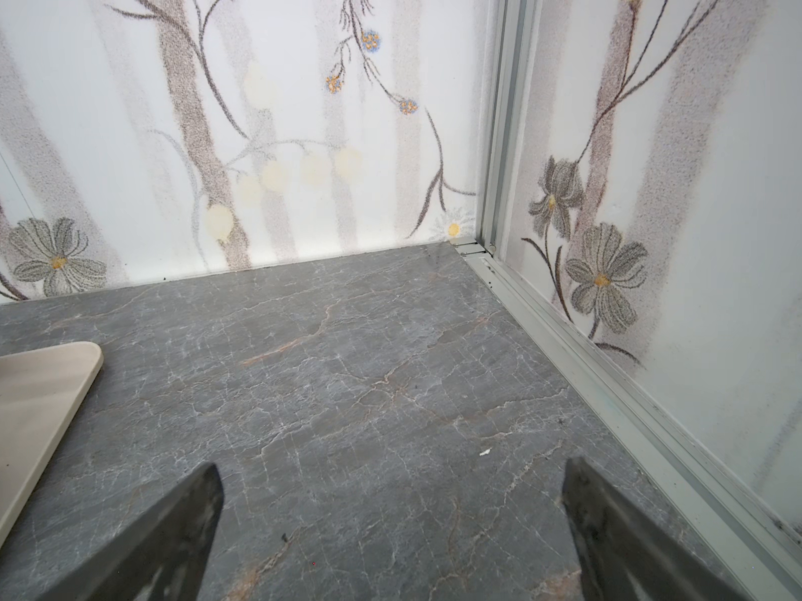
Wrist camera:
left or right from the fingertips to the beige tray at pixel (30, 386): left
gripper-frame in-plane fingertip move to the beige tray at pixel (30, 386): 310 millimeters left, 116 millimeters down
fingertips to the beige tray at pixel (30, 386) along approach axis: 168 millimeters
